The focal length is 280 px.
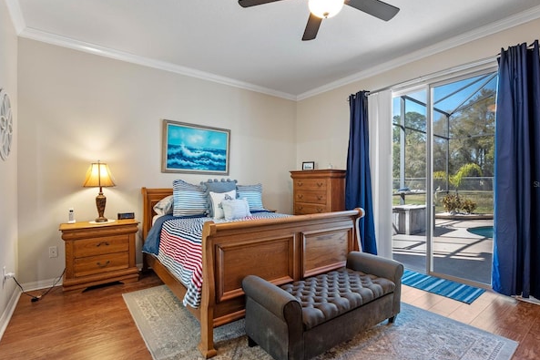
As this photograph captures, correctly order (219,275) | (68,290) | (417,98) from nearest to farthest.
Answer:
(219,275)
(68,290)
(417,98)

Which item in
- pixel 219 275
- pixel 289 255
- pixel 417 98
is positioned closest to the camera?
pixel 219 275

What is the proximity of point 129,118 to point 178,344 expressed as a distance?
274 cm

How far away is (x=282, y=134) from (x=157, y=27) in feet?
8.64

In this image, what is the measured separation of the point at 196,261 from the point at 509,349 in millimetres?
2274

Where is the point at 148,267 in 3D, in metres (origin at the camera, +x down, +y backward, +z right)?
(1.11, -3.51, -1.54)

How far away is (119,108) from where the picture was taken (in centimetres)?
347

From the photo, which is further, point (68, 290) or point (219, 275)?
point (68, 290)

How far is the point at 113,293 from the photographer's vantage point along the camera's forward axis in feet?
9.34

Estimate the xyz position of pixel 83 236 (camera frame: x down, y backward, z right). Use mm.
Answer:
(588, -2893, -1938)

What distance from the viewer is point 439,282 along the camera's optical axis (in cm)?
312

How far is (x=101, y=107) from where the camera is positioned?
3356 millimetres

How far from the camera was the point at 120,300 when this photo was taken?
270 centimetres

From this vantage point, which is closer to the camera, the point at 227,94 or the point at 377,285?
the point at 377,285

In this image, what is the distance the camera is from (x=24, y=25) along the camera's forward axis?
9.31 ft

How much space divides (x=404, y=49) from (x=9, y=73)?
4.15 metres

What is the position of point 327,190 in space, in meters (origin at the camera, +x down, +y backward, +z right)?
(0.16, -3.88, 0.81)

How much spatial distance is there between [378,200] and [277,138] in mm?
2068

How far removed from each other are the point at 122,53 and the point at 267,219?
9.63ft

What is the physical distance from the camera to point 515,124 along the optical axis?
2546 millimetres

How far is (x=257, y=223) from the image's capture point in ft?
6.60

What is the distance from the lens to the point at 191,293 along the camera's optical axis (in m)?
1.90
